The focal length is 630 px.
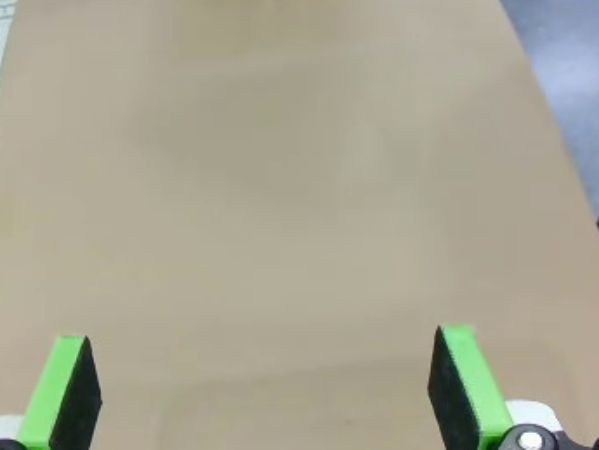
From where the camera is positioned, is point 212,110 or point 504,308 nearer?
point 504,308

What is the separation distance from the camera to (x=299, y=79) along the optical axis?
64.8 cm

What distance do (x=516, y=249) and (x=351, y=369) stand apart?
0.183m

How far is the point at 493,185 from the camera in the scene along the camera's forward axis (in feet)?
1.899

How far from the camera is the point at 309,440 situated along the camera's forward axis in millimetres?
476

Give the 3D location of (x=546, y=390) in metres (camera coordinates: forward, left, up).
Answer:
(0.485, -0.203, -0.138)

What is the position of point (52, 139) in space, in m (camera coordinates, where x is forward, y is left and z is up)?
(0.622, 0.256, 0.086)

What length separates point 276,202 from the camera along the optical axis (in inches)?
22.77

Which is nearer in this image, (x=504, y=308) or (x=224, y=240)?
(x=504, y=308)

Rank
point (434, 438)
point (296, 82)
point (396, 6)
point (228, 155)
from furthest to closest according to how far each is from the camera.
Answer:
1. point (396, 6)
2. point (296, 82)
3. point (228, 155)
4. point (434, 438)

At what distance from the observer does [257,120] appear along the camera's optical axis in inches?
24.53

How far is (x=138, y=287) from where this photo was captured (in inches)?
21.30

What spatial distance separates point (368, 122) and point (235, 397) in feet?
0.964

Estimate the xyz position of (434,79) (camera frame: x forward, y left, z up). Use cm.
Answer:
(64.3, -14.3, 15.0)

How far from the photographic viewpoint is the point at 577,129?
5.803 feet

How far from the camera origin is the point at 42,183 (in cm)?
59.7

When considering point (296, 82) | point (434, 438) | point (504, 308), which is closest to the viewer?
point (434, 438)

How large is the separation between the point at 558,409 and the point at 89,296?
41.1 centimetres

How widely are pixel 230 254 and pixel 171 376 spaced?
12.0 centimetres

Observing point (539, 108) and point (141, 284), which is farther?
point (539, 108)

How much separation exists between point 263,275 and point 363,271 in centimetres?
8.6

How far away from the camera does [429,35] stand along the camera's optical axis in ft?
2.209

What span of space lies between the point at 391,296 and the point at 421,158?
0.470 ft
